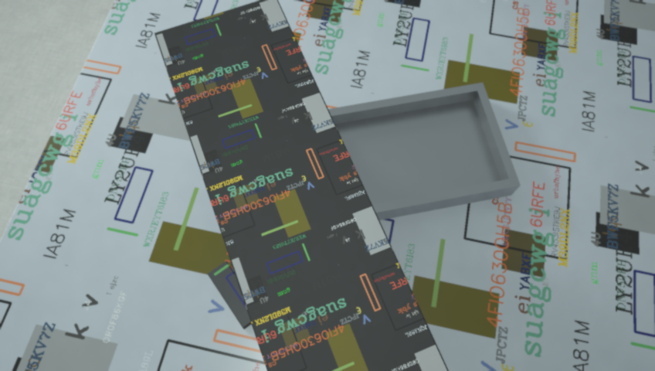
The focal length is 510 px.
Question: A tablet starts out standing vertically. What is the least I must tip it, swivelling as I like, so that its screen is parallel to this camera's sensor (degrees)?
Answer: 68

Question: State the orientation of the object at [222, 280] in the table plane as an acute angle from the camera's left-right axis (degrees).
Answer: 54

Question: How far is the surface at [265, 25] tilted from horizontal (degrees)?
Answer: 0

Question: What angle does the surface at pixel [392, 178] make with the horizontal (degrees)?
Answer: 0

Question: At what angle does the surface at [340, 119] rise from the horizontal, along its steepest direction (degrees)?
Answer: 88

